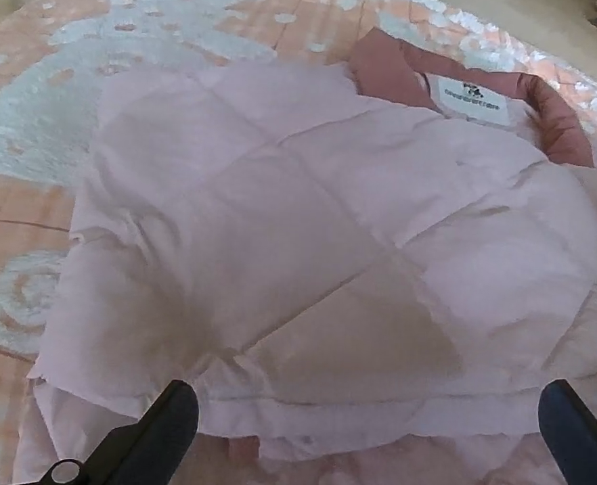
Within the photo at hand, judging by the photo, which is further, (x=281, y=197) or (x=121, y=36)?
(x=121, y=36)

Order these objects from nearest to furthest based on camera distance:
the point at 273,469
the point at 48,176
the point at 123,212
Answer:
the point at 273,469, the point at 123,212, the point at 48,176

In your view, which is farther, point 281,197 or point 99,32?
point 99,32

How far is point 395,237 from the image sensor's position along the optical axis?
161mm

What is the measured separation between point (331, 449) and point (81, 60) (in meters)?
0.36

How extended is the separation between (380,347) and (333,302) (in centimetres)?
2.3

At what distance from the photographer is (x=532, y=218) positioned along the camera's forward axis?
0.575ft

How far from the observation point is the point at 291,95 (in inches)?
8.03

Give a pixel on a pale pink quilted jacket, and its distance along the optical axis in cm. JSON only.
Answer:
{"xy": [338, 219], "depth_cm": 16.4}

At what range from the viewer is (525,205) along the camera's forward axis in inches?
7.08

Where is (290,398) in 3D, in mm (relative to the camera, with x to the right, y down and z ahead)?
(-4, 51, 132)

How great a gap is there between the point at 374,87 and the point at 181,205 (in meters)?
0.18

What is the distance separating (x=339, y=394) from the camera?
5.19 inches

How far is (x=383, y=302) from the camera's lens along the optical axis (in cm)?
14.6

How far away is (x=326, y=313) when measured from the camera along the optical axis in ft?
0.47

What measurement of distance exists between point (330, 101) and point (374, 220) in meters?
0.08

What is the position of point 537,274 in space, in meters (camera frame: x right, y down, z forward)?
(0.103, 0.013, 0.158)

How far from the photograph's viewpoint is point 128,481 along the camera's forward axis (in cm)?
6.9
